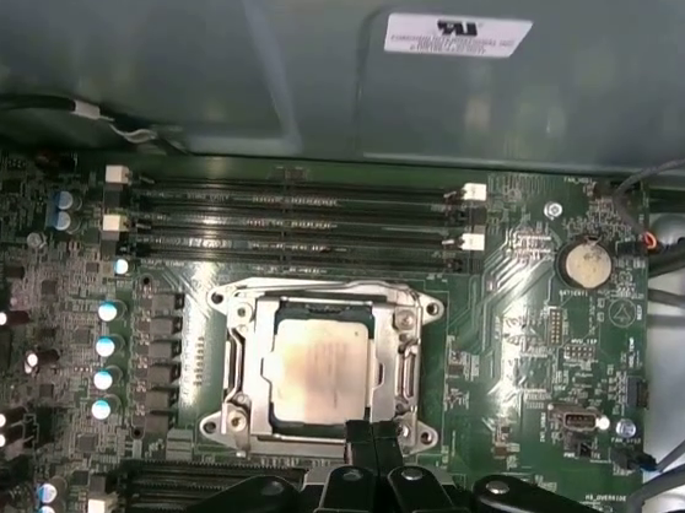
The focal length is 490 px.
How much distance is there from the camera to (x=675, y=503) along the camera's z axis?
22.4 centimetres

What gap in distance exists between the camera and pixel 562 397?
213mm

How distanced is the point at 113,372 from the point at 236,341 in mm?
54

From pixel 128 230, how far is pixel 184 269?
0.094 ft

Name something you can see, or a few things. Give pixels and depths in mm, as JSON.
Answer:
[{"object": "coin battery", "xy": [588, 264], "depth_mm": 210}, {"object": "cpu cover", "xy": [236, 346], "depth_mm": 208}]

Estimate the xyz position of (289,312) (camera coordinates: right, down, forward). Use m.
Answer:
(-0.023, 0.024, 0.209)

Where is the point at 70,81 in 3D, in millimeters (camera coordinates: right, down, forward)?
(-85, -55, 150)

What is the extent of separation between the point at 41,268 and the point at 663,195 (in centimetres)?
28.9

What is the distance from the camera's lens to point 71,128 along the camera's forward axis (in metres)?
0.19

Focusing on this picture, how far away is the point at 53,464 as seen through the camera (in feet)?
0.69

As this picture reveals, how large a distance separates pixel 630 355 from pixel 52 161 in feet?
0.88

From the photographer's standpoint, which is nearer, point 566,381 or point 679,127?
point 679,127

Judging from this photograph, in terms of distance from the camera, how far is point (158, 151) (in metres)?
0.21

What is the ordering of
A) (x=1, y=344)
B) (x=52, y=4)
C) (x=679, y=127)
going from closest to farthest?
(x=52, y=4)
(x=679, y=127)
(x=1, y=344)

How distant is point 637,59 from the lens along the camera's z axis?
11.3cm

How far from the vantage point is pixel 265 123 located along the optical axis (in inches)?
7.13

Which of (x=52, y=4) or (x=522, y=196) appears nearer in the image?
(x=52, y=4)

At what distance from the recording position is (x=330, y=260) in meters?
0.21
